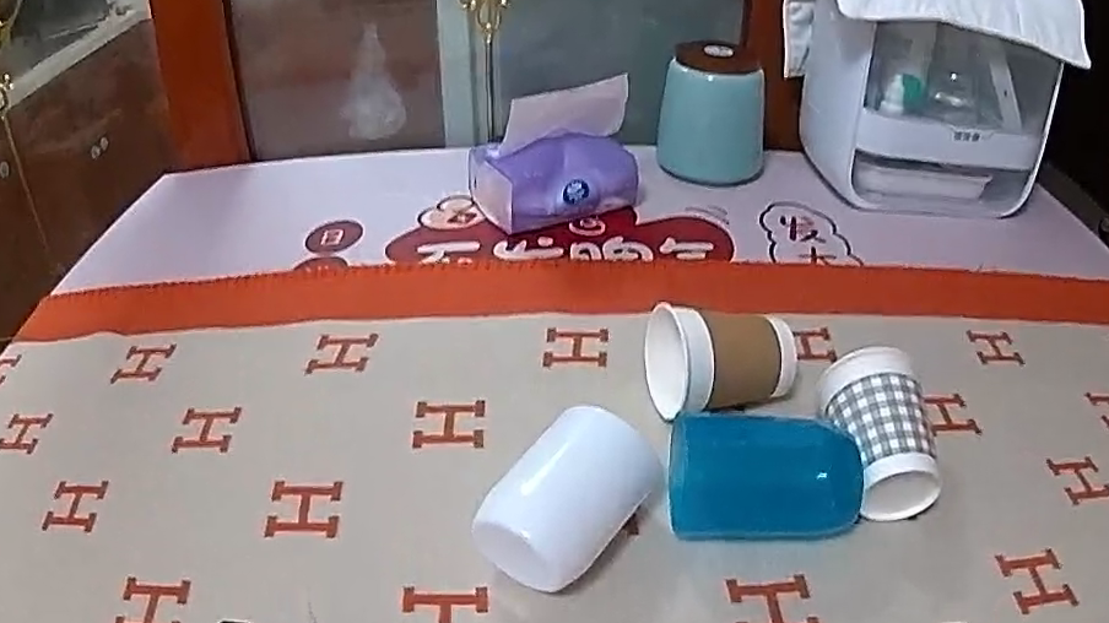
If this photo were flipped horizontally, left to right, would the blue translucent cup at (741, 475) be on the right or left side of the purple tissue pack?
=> left
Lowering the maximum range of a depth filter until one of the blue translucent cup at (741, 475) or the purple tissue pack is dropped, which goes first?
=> the purple tissue pack
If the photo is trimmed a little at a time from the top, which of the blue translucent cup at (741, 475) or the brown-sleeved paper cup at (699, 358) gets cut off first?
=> the brown-sleeved paper cup
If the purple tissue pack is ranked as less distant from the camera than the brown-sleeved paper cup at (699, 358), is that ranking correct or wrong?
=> wrong
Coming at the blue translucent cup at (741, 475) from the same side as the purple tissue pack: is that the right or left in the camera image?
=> left
